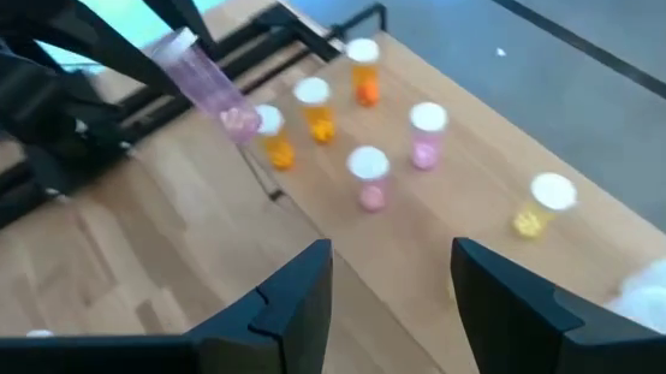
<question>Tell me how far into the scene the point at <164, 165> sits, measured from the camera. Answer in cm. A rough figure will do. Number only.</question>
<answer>56</answer>
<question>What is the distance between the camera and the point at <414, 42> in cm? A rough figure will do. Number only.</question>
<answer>180</answer>
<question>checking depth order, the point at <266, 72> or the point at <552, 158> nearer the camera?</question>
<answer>point at <552, 158></answer>
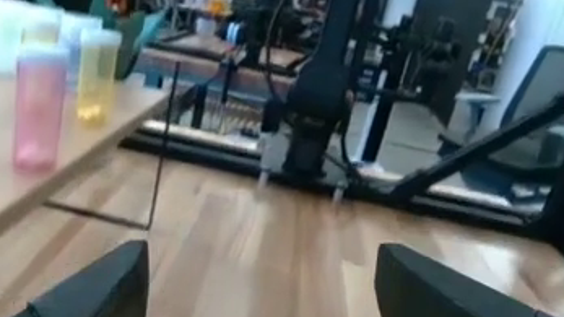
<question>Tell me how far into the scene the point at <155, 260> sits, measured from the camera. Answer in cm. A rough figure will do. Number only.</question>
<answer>48</answer>
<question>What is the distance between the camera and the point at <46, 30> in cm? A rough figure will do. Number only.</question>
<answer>42</answer>
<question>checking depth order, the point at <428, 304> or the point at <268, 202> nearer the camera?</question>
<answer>point at <428, 304></answer>
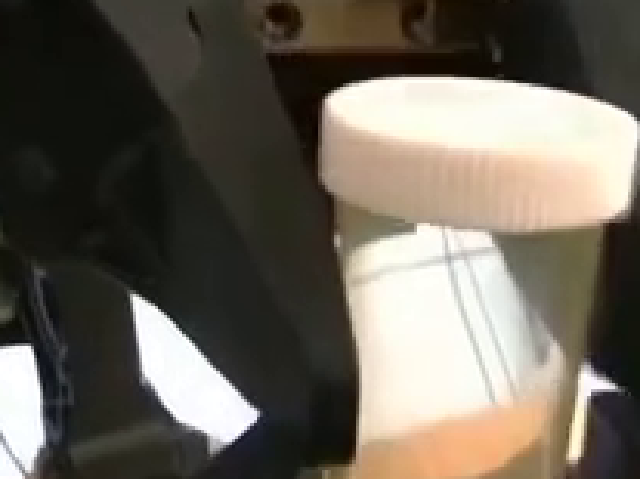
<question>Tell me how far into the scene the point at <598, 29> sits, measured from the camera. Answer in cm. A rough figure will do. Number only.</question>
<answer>12</answer>
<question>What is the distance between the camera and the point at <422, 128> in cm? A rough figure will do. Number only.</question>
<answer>8</answer>
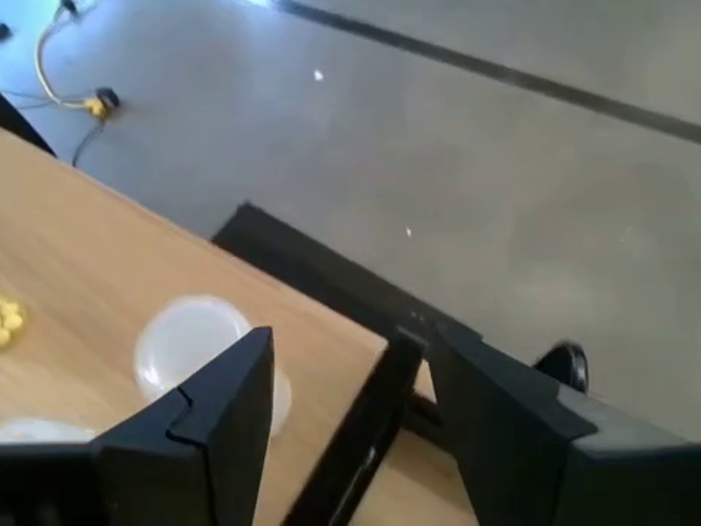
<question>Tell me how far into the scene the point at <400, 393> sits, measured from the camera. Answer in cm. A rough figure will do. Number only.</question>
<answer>14</answer>
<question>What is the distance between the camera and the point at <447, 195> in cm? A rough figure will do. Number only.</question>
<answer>144</answer>
